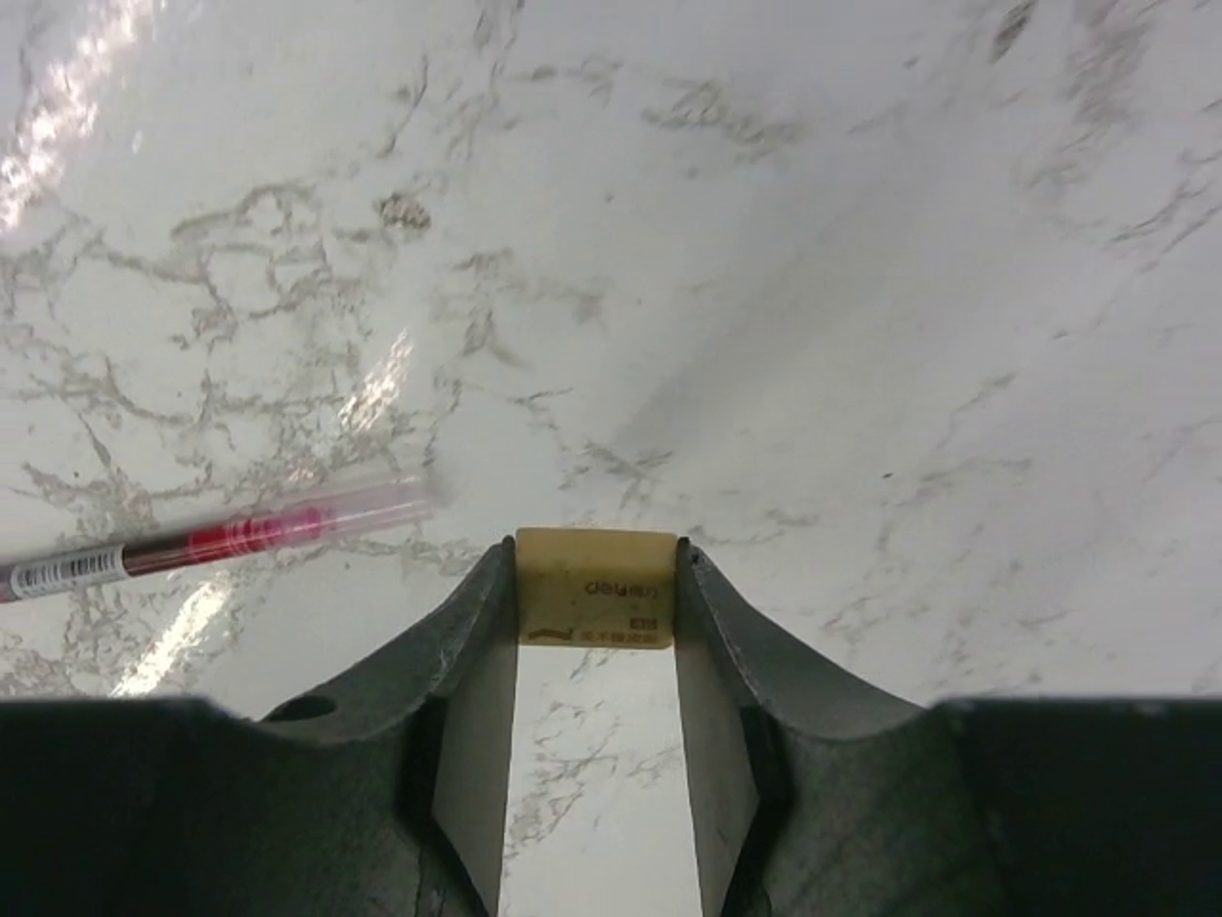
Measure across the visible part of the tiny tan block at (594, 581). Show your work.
True span ~ 2.4 cm
Opposite edges: (592, 647), (597, 530)
Span in pixels = sqrt((597 - 592)**2 + (647 - 530)**2) = 117 px
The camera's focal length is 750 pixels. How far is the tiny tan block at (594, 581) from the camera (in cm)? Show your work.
Depth = focal length * true span / span in pixels = 750 * 2.4 / 117 = 15.4 cm
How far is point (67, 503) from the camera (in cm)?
19.7
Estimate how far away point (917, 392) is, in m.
0.215
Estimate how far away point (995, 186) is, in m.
0.192
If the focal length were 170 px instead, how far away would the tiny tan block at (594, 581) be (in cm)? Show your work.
Depth = focal length * true span / span in pixels = 170 * 2.4 / 117 = 3.5 cm
